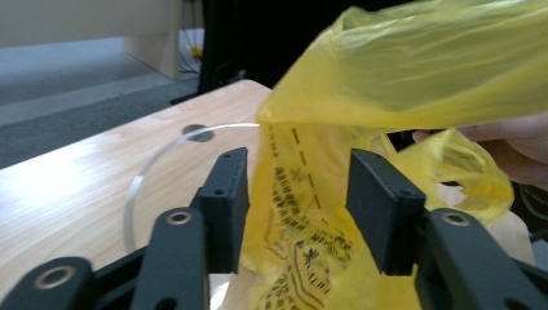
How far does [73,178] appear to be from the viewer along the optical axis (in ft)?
1.068

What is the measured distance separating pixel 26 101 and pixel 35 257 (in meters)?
1.576

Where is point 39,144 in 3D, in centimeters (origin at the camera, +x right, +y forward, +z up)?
(-101.0, 120.2, 4.5)

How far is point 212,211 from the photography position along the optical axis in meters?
0.074

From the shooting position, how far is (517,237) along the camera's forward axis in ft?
1.436

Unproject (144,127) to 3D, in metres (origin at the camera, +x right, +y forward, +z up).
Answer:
(-0.199, 0.432, 0.042)

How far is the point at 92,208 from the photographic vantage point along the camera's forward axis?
30.2 cm

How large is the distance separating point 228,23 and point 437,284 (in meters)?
1.575

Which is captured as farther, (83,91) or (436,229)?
(83,91)

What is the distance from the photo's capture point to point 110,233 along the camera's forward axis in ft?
0.934

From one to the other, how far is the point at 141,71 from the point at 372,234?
84.57 inches

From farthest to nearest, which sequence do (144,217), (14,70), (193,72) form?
(193,72)
(14,70)
(144,217)

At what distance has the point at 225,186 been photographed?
0.078 meters

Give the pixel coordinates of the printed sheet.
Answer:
(304,213)

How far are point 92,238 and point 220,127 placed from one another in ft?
0.846

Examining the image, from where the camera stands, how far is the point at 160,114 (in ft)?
1.536

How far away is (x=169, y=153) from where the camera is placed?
40.0 cm

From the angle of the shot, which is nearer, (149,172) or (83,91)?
(149,172)
